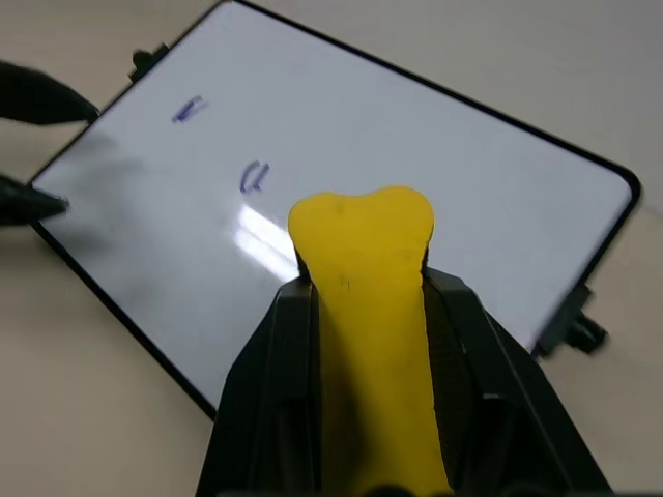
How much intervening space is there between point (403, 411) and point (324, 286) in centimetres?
3.2

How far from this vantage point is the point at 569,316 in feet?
0.522

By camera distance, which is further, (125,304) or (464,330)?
(125,304)

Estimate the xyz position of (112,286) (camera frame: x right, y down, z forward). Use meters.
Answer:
(-0.110, 0.020, 0.208)

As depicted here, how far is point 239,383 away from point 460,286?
5.1 cm

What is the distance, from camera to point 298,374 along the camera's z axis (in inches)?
2.52

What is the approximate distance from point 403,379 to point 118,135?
0.775ft

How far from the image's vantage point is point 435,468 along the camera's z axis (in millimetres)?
82

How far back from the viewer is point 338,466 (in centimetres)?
8.4

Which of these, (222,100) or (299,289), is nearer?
(299,289)

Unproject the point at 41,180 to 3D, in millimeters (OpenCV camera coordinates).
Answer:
(-171, -40, 243)

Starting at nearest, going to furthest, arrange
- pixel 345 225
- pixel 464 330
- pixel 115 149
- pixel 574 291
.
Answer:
pixel 464 330 → pixel 345 225 → pixel 574 291 → pixel 115 149

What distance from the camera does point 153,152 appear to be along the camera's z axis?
0.239 meters

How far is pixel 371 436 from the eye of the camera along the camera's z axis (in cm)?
8.5

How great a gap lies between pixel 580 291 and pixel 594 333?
17 millimetres

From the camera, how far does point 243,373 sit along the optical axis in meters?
0.066

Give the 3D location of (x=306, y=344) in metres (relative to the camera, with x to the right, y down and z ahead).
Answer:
(-0.003, 0.016, 0.070)

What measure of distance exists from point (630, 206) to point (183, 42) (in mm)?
271

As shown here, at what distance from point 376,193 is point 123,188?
0.600 feet

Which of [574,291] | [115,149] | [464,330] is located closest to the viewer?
[464,330]

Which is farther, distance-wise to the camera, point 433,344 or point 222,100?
point 222,100

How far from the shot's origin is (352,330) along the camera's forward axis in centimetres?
9.2

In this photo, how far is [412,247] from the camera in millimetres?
96
